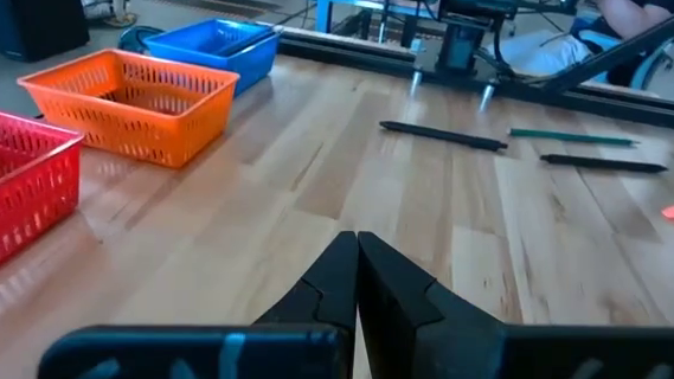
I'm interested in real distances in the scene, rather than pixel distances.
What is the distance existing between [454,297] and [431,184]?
29.7cm

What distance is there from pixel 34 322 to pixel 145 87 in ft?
0.895

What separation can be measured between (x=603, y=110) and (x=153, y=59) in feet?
1.964

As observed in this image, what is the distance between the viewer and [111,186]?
29.8 cm

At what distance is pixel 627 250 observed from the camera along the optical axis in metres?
0.310

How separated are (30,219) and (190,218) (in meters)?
0.096

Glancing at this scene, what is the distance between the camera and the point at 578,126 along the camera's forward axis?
516mm

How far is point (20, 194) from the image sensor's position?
21.7 centimetres

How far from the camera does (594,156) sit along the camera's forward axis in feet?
1.463

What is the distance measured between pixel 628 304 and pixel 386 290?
10.73 inches

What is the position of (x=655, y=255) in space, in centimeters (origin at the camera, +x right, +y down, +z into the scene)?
(25.4, 5.2, 31.0)

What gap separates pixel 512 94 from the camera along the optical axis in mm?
572

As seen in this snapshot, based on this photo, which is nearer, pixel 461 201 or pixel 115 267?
pixel 115 267

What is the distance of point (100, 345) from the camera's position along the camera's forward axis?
0.110ft

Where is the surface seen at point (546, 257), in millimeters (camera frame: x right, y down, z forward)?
(158, 51, 292)

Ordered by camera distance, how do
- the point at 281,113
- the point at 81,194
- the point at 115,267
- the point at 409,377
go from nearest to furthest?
the point at 409,377 < the point at 115,267 < the point at 81,194 < the point at 281,113

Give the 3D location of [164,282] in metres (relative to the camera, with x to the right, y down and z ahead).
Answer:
(-0.105, 0.057, 0.230)

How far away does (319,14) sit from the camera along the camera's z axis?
5.077 feet

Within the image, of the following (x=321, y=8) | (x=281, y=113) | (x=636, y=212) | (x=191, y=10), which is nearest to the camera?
(x=636, y=212)

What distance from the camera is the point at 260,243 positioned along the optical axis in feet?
0.879

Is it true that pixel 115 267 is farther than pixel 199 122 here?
No

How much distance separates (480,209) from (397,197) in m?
0.072

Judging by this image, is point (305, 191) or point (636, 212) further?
point (636, 212)
